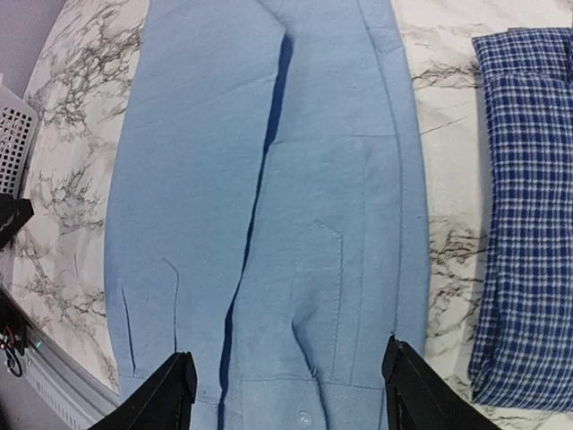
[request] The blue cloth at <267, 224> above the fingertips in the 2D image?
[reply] yes
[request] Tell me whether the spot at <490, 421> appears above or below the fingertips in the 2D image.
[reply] below
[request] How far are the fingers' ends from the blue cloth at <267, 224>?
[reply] 4.7 in
